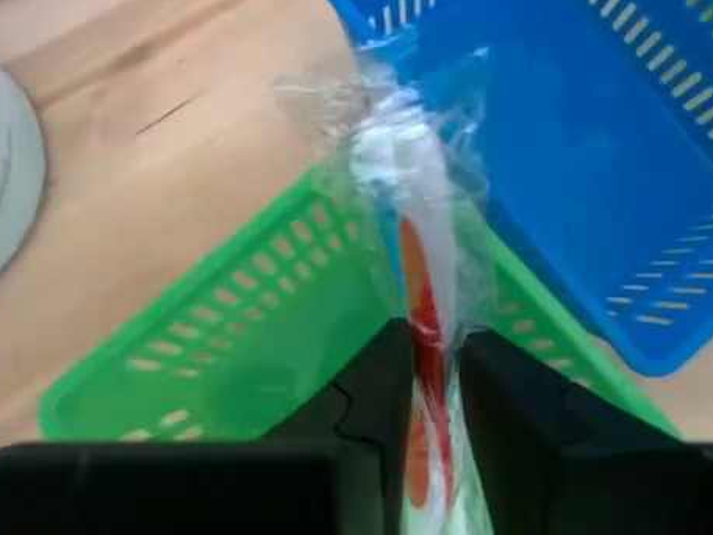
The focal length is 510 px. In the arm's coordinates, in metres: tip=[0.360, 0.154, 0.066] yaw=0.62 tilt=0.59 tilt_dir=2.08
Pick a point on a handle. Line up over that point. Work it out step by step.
Handle: pixel (422, 324)
Going straight down, the gripper lands at: (437, 346)
Gap right in the image ≈ -0.005 m
Gap up in the image ≈ 0.003 m
Image right, in the arm's axes = (cos(yaw), sin(yaw)) = (cos(0.62), sin(0.62)) = (0.814, 0.581)
Image up, in the arm's axes = (-sin(yaw), cos(yaw)) = (-0.581, 0.814)
Move = gap right · image right + gap up · image up = -0.005 · (0.814, 0.581) + 0.003 · (-0.581, 0.814) = (-0.006, 0.000) m
New position = tip + move = (0.360, 0.154) + (-0.006, 0.000) = (0.354, 0.154) m
Distance to move = √((-0.006)² + 0.000²) = 0.006 m
Lined up before moving (within 0.02 m)? 0.006 < 0.02, so yes
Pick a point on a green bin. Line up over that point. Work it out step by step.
Green bin: pixel (238, 340)
Going straight down, the gripper lands at: (437, 346)
Gap right in the image ≈ -0.058 m
Gap up in the image ≈ 0.006 m
Image right, in the arm's axes = (cos(yaw), sin(yaw)) = (cos(0.62), sin(0.62)) = (0.814, 0.581)
Image up, in the arm's axes = (-sin(yaw), cos(yaw)) = (-0.581, 0.814)
Move = gap right · image right + gap up · image up = -0.058 · (0.814, 0.581) + 0.006 · (-0.581, 0.814) = (-0.051, -0.029) m
New position = tip + move = (0.360, 0.154) + (-0.051, -0.029) = (0.309, 0.125) m
Distance to move = √((-0.051)² + (-0.029)²) = 0.059 m
Lined up before moving (within 0.02 m)? 0.059 ≥ 0.02, so no
